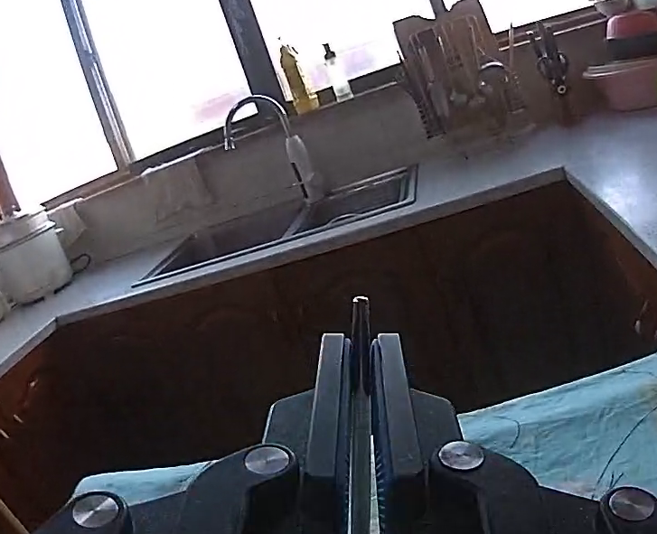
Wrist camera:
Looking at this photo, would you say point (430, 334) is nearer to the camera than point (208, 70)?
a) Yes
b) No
a

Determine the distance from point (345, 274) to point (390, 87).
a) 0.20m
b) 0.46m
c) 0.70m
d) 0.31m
c

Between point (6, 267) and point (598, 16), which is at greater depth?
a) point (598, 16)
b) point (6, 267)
b

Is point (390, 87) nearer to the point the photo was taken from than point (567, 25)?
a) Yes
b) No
b

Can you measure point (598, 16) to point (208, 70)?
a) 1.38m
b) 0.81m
a

